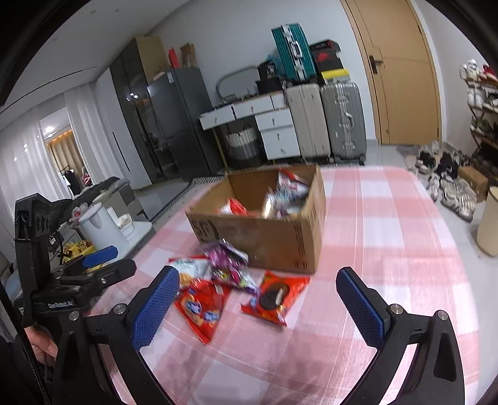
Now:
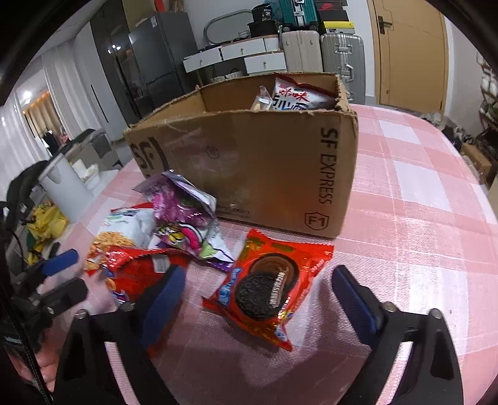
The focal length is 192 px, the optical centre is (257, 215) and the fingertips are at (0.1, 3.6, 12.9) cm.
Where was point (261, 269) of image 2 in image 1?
[271, 289]
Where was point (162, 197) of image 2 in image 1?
[216, 254]
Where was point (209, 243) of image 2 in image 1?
[244, 279]
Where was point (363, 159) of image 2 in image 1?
[340, 219]
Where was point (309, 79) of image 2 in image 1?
[299, 171]
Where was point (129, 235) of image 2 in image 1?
[192, 275]
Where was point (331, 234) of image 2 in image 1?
[309, 271]
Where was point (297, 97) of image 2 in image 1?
[291, 187]
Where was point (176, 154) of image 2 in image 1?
[223, 230]
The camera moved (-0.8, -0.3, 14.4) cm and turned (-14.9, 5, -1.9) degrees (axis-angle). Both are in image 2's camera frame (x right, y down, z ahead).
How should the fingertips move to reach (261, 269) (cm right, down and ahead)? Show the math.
In image 1: (271, 289)
Lens distortion: too large to triangulate
Depth ~ 12.4 cm
Right of the camera = (x - centre x) * depth / focal length = (261 - 257) * 12.4 / 192 = 0.3 cm
Down from the camera = (y - centre y) * depth / focal length = (269 - 215) * 12.4 / 192 = 3.5 cm
Offset = (right, down, depth) - fingertips = (0.3, 3.5, 12.4) - (0.1, 3.6, 12.9) = (0.2, -0.1, -0.5) cm
Would closing now pinch that exact spot? yes
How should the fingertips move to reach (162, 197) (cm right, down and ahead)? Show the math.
In image 1: (216, 254)
Lens distortion: too large to triangulate
Depth ~ 15.0 cm
Right of the camera ~ -8.2 cm
Down from the camera ~ -1.5 cm
Offset = (right, down, depth) - fingertips = (-8.2, -1.5, 15.0) - (0.1, 3.6, 12.9) = (-8.3, -5.1, 2.1) cm
Would closing now pinch that exact spot? no
